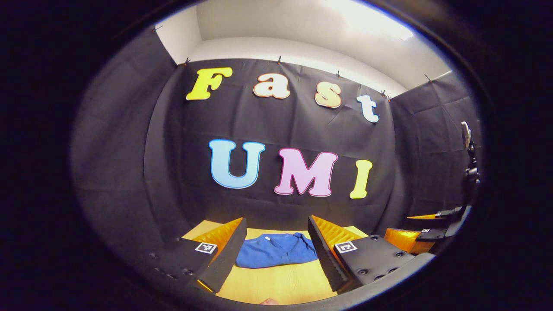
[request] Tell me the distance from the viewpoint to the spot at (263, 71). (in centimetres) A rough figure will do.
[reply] I'd estimate 85 centimetres.
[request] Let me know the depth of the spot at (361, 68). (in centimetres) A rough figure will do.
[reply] It's 90 centimetres away.
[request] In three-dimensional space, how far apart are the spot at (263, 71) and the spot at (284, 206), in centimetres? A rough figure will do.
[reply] The distance is about 110 centimetres.
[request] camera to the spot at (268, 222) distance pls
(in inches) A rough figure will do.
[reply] The camera is 31 inches from the spot at (268, 222).
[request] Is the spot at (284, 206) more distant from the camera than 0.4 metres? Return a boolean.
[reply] true
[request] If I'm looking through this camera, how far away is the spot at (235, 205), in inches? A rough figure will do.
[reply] 31 inches.
